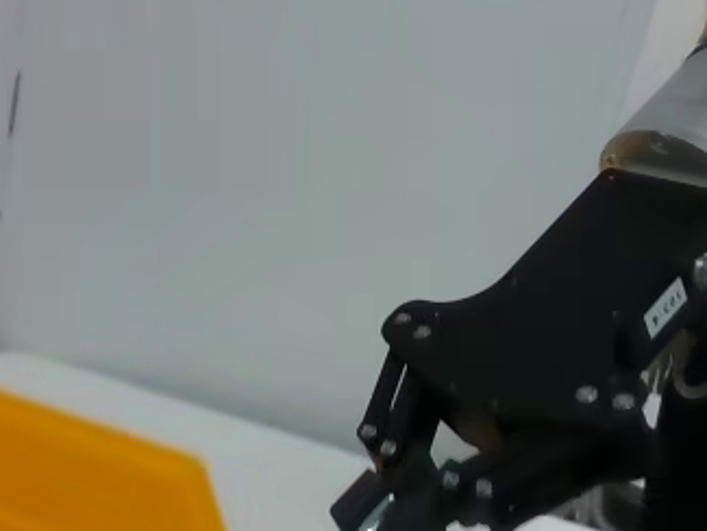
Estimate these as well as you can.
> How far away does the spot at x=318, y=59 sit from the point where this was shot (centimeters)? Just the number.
86.9
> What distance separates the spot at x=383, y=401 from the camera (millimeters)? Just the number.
389
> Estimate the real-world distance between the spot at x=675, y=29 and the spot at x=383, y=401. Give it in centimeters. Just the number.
52.5
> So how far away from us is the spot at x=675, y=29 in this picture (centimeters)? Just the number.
84.2
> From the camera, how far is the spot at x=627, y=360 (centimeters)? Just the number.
36.9
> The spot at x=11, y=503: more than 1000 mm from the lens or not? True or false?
False
